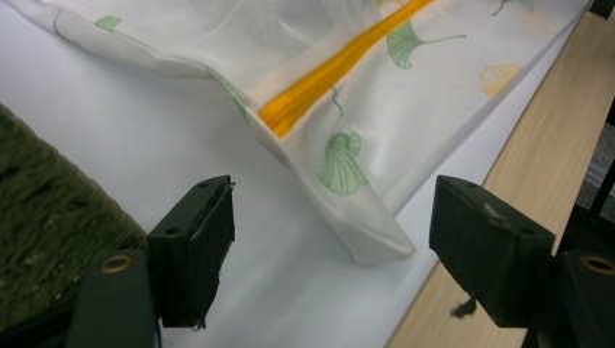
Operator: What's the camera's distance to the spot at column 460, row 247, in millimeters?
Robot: Estimated at 86 millimeters.
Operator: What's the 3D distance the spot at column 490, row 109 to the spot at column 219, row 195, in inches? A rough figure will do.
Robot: I get 8 inches.
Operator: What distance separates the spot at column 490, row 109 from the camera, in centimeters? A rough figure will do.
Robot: Somewhere near 23 centimeters.
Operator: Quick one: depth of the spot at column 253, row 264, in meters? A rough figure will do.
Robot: Depth: 0.15 meters.
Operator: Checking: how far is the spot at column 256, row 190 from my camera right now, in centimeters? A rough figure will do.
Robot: It's 17 centimeters away.
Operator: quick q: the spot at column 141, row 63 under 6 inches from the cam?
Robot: No
